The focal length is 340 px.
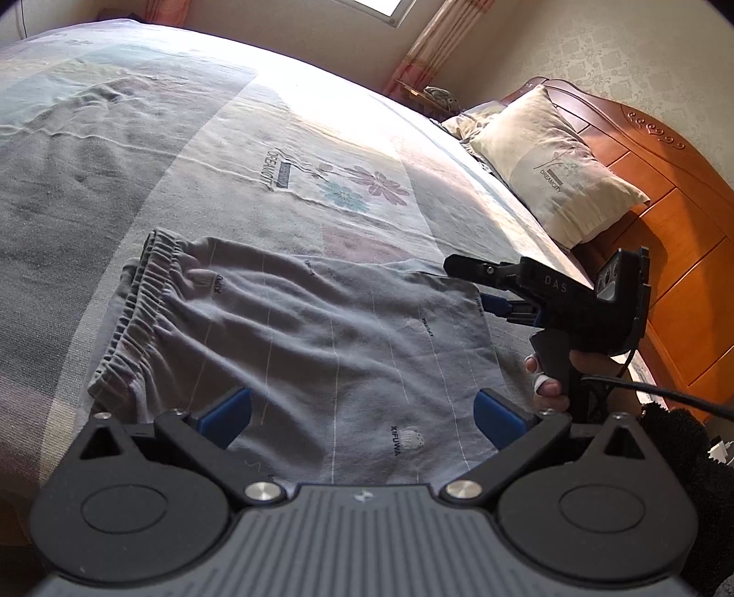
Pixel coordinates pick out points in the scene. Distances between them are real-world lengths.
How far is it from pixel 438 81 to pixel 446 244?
231.1 centimetres

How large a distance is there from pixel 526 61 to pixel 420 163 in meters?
1.75

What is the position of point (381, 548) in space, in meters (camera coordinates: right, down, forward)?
(0.003, 0.037, 0.044)

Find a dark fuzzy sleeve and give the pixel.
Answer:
(675, 441)

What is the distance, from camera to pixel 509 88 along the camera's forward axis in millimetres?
1663

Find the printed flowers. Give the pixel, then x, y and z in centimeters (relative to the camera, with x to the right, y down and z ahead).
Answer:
(369, 181), at (0.8, -19.6, 49.3)

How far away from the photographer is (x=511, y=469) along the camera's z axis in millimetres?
63

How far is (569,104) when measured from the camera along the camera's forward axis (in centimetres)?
117.5

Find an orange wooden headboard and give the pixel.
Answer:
(678,239)

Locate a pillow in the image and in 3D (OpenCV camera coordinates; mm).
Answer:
(550, 169), at (590, -447, 904)

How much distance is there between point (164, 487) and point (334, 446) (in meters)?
0.13

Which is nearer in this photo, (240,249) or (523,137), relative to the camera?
(240,249)

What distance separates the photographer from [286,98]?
1.986ft

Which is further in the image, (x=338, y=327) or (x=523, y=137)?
(x=523, y=137)

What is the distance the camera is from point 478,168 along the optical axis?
105.8 cm

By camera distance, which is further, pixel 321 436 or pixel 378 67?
pixel 378 67

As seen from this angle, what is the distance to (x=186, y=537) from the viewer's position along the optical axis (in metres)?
0.04

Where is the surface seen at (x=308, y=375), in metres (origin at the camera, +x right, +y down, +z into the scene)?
(-0.033, 0.038, 0.195)

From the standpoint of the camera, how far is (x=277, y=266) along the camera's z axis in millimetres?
237

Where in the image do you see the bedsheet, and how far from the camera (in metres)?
[114, 183], 0.229 metres

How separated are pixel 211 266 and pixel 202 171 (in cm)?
16.5

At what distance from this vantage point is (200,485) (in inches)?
2.24
